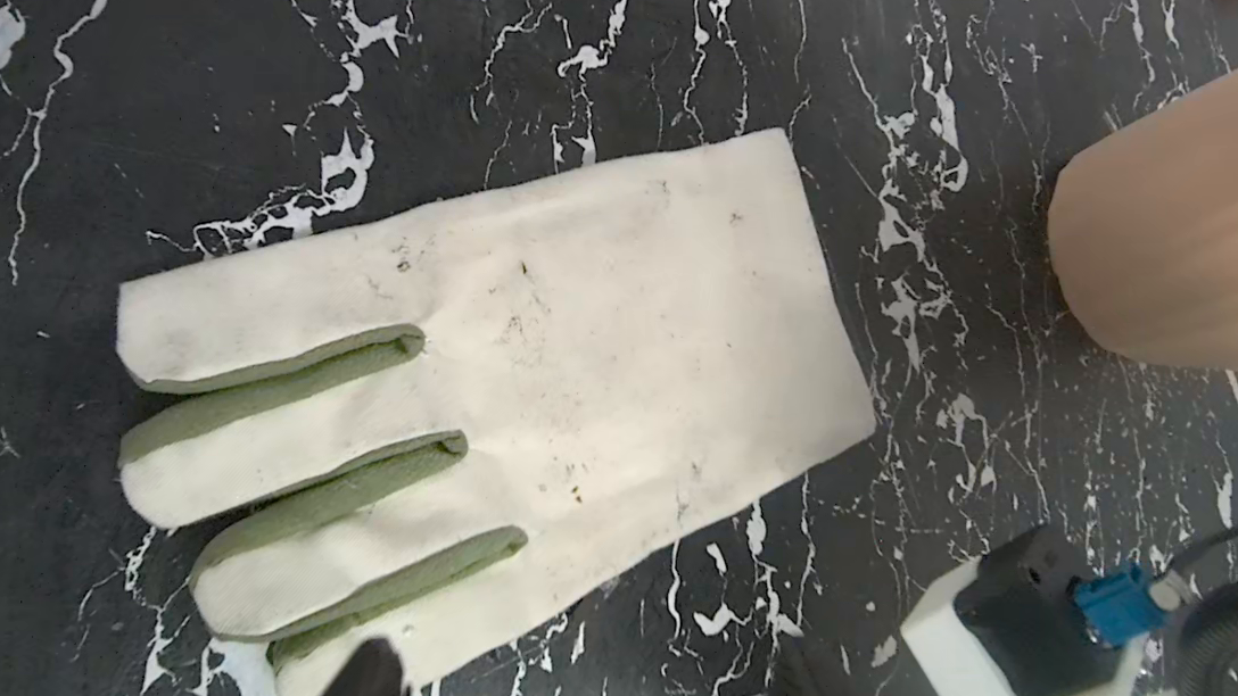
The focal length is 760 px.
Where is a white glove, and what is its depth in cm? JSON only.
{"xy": [523, 375], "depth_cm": 26.1}
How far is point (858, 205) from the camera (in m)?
0.348
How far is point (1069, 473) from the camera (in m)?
0.369
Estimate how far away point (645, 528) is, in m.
0.271
